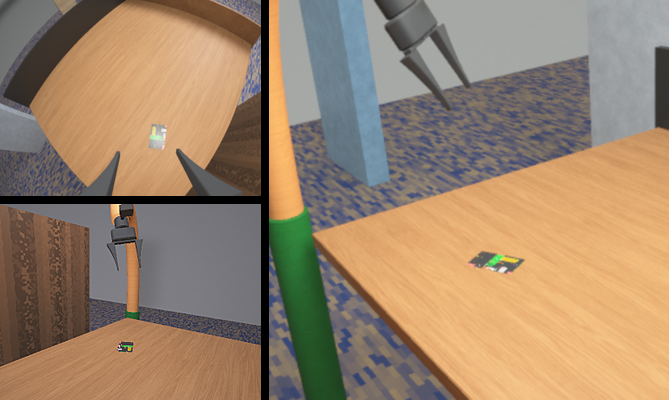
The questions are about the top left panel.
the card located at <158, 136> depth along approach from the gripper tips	263 mm
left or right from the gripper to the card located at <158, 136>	right
